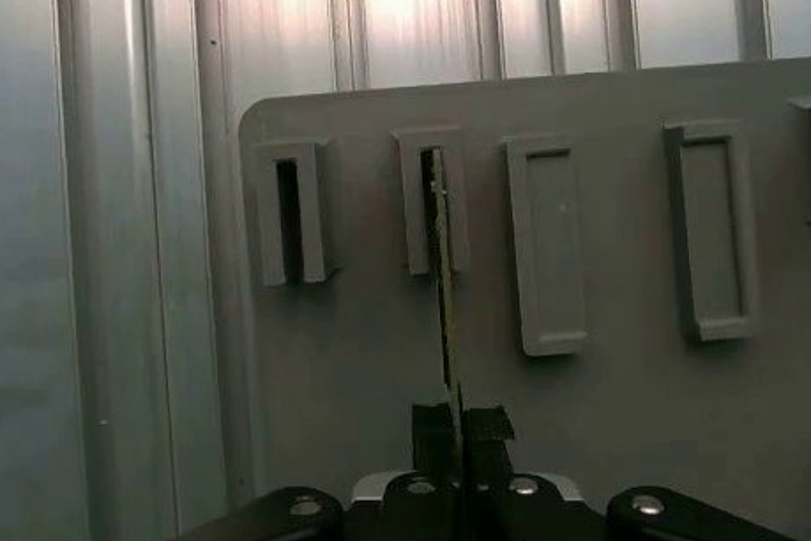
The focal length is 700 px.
The narrow slotted block @ <539, 161> is approximately 18 millimeters in width.
In real life, the narrow slotted block @ <539, 161> is about 58 millimeters long.
Along the camera's viewing axis, the narrow slotted block @ <539, 161> is 188 millimeters out.
